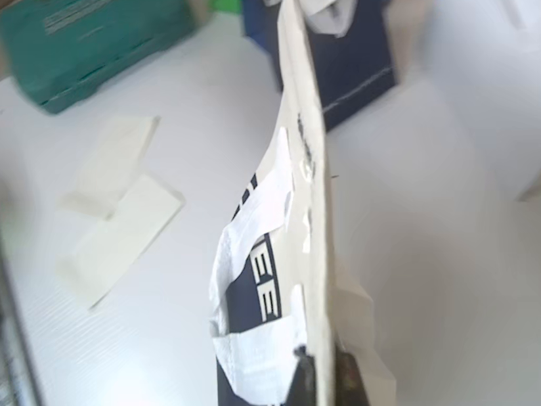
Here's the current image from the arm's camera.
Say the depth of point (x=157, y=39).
Point (x=157, y=39) lies at roughly 0.620 metres from the camera.
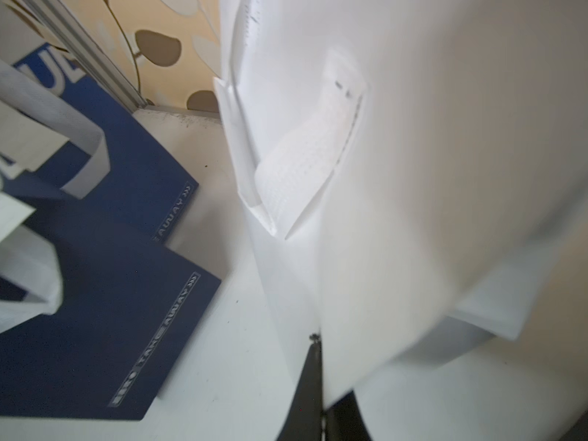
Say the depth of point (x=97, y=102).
Point (x=97, y=102) lies at roughly 0.264 metres from the camera.
